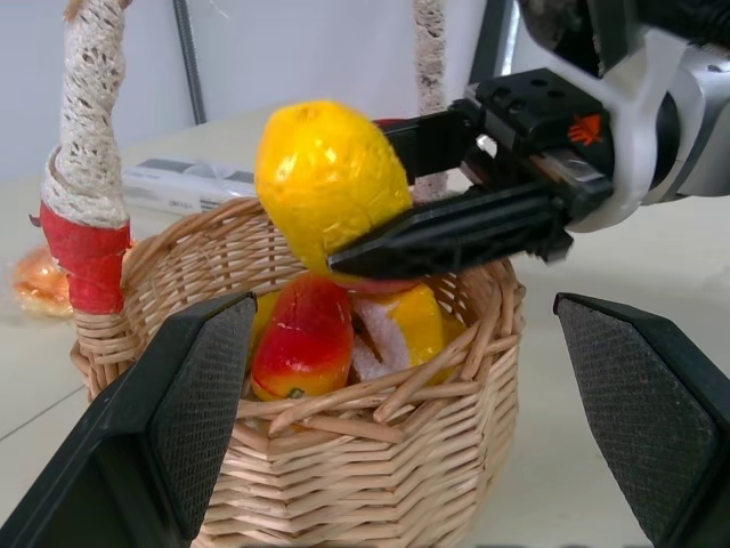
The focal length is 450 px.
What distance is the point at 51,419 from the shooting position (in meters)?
0.256

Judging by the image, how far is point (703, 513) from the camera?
0.060 m

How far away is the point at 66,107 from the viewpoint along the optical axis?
0.375 feet

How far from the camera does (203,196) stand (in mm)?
449

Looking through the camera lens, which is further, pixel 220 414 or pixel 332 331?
pixel 332 331

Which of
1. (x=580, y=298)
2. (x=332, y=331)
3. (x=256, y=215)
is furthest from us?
(x=256, y=215)

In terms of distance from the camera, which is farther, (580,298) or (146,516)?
(580,298)

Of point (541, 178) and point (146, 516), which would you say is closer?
point (146, 516)

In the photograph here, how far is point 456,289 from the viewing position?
25.7 cm

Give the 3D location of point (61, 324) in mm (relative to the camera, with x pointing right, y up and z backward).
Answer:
(-221, -35, -323)

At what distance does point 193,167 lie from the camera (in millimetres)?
492

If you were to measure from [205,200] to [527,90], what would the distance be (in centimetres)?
36.4

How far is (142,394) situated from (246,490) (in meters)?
0.097

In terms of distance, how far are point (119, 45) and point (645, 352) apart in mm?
138

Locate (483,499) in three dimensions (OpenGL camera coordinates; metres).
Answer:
(0.050, -0.094, -0.189)

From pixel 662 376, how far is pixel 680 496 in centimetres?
1.7

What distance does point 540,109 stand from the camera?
145 mm

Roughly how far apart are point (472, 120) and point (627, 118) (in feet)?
0.190

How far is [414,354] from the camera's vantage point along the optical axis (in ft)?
0.770

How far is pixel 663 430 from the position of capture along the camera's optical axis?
2.65 inches

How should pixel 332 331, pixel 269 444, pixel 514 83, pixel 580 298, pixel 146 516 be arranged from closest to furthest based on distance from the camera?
pixel 146 516, pixel 580 298, pixel 269 444, pixel 514 83, pixel 332 331

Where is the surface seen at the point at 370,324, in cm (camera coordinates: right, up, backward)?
(0.3, -2.7, -25.2)
